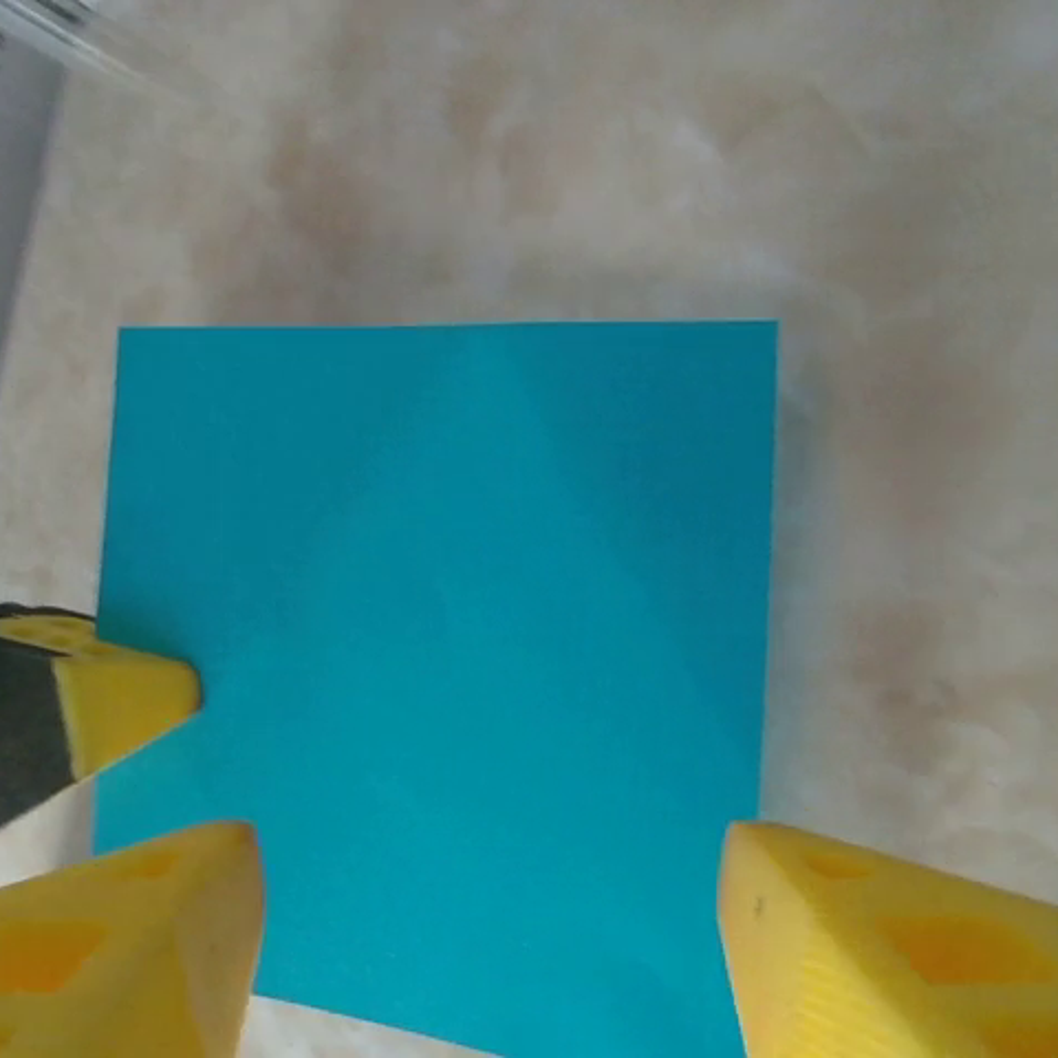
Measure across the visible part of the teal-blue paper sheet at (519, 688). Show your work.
Physical size: about 15.9 cm
Edges: (202, 685), (762, 691)
Size in the image = sqrt((762 - 202)^2 + (691 - 685)^2) = 560 px
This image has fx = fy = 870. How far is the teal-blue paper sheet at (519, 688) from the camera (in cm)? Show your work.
Distance = focal length * physical size / size in the image = 870 * 15.9 / 560 = 24.7 cm
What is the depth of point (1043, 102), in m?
0.21
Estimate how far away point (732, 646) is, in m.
0.21
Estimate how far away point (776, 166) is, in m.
0.26
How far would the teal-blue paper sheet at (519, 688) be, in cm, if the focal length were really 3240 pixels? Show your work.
Distance = focal length * physical size / size in the image = 3240 * 15.9 / 560 = 92.0 cm
